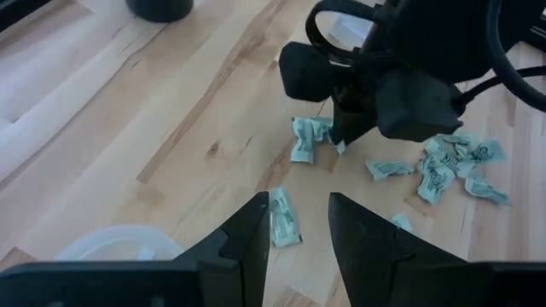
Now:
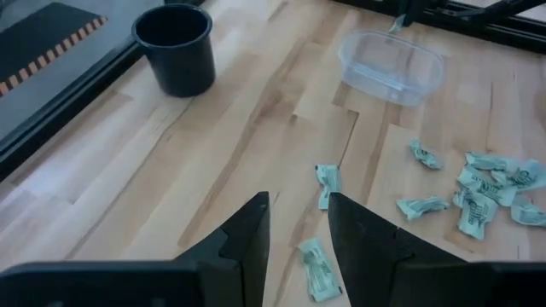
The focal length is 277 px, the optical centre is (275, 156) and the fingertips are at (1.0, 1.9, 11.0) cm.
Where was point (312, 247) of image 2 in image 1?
[278, 196]
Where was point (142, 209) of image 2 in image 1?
[98, 139]
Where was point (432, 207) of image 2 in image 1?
[398, 171]
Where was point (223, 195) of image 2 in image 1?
[191, 132]
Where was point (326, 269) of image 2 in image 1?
[289, 217]
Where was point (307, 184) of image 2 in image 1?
[281, 133]
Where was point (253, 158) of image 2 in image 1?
[228, 98]
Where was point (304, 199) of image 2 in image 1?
[276, 147]
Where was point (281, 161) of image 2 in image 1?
[257, 107]
